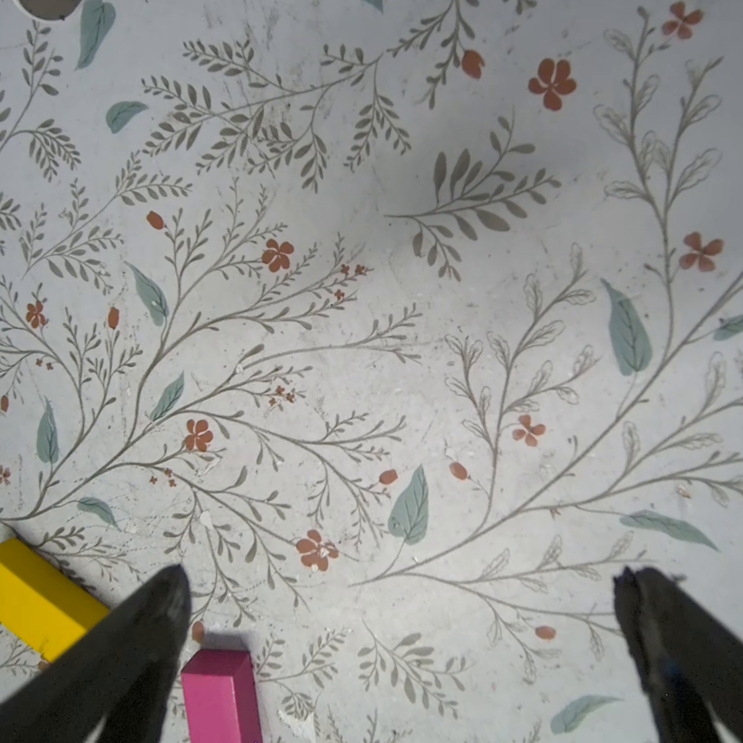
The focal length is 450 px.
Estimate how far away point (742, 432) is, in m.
0.163
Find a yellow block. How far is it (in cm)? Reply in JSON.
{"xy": [24, 592], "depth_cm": 22.2}
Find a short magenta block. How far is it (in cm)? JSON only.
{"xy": [218, 686], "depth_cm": 20.4}
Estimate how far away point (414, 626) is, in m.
0.196
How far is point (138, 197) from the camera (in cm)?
20.7
